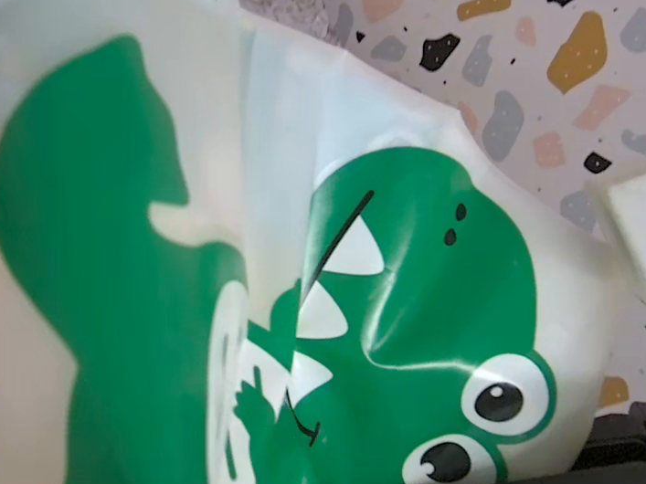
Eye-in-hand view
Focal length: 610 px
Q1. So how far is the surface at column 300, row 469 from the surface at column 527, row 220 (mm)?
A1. Roughly 83 millimetres.

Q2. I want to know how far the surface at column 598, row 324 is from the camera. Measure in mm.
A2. 181 millimetres or so.

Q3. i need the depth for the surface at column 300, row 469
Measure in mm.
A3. About 171 millimetres.

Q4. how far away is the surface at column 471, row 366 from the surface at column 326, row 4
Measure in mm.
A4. Just about 652 millimetres.

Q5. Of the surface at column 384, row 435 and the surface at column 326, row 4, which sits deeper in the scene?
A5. The surface at column 326, row 4 lies farther out.

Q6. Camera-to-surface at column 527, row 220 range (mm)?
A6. Roughly 174 millimetres.

